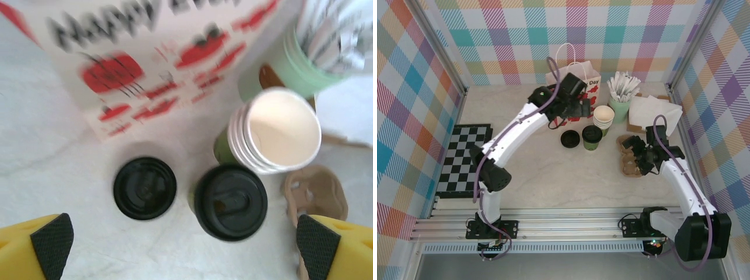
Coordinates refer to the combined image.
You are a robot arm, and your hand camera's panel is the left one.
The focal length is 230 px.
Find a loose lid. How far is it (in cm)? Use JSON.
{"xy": [144, 188], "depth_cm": 33.7}
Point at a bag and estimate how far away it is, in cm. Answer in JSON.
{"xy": [146, 64], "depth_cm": 19.3}
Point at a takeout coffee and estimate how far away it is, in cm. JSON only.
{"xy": [230, 201], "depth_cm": 25.4}
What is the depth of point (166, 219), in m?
0.352
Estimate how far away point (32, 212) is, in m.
0.318
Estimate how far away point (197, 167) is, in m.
0.378
